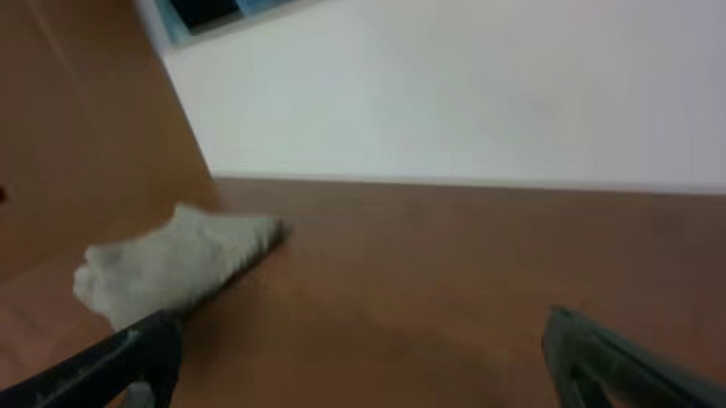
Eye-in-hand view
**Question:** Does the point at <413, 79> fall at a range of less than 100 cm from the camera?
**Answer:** Yes

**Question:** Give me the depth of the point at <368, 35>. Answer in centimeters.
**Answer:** ~62.7 cm

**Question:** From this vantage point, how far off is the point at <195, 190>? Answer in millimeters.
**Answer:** ~989 mm

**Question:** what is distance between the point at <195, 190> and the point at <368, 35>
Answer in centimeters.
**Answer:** ~63.6 cm

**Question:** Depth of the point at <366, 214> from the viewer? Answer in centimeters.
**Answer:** ~63.7 cm

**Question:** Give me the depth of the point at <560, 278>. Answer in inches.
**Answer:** ~15.7 in

